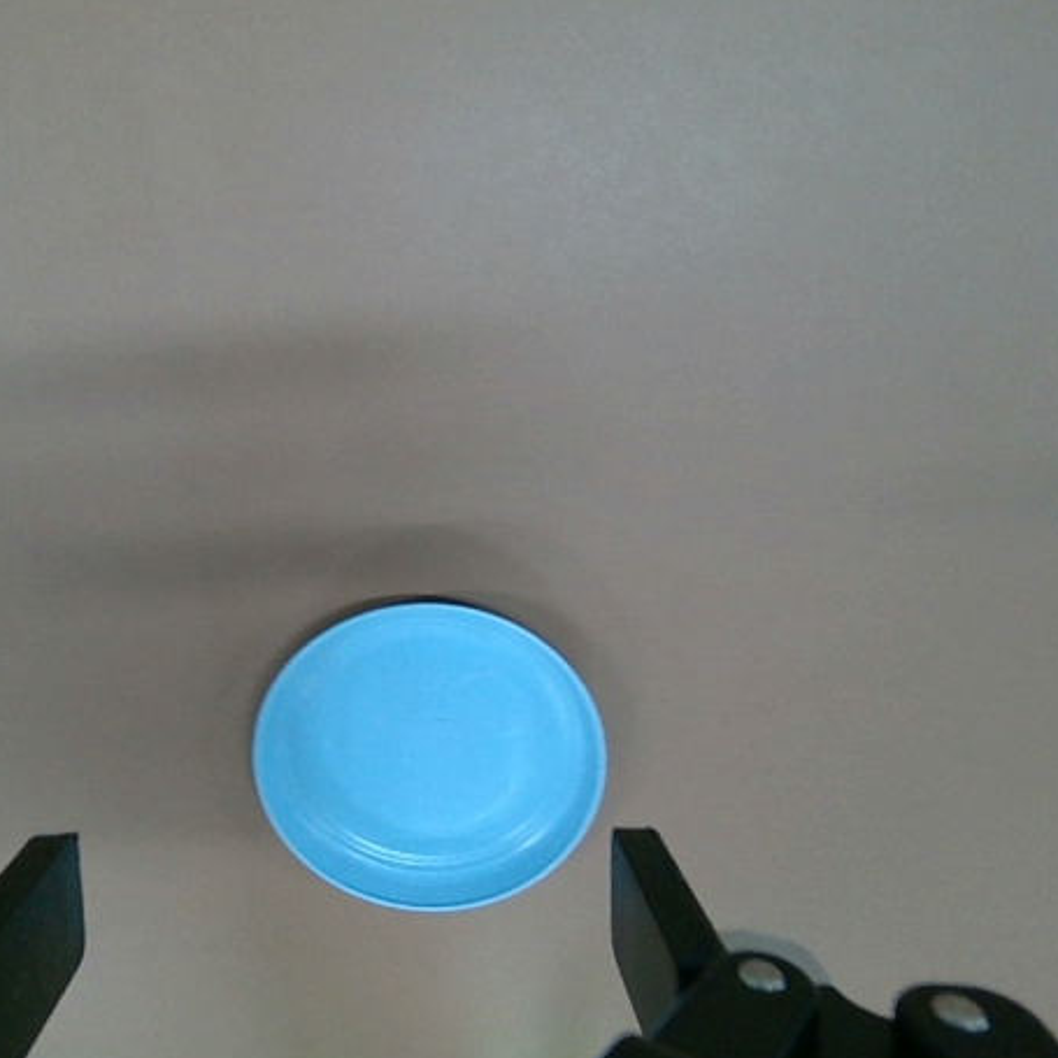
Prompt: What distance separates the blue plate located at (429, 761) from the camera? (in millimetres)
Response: Roughly 531 millimetres from the viewpoint.

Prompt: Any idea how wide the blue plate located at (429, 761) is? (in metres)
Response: I'd say 0.200 metres.

